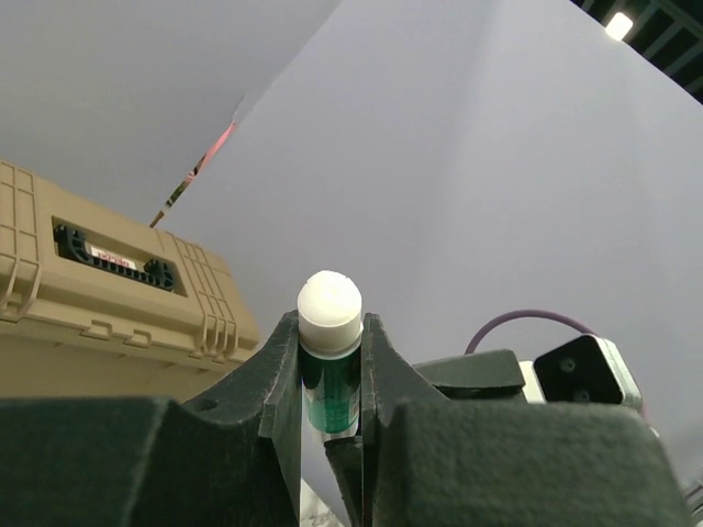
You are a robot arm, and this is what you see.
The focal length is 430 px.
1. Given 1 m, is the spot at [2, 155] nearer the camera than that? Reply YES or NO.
YES
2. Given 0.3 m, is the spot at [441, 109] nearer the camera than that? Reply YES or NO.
NO
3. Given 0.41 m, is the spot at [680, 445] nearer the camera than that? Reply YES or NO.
NO
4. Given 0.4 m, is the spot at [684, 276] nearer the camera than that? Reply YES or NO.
NO
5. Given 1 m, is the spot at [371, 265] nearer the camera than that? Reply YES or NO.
YES
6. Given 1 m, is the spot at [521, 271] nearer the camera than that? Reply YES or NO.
YES
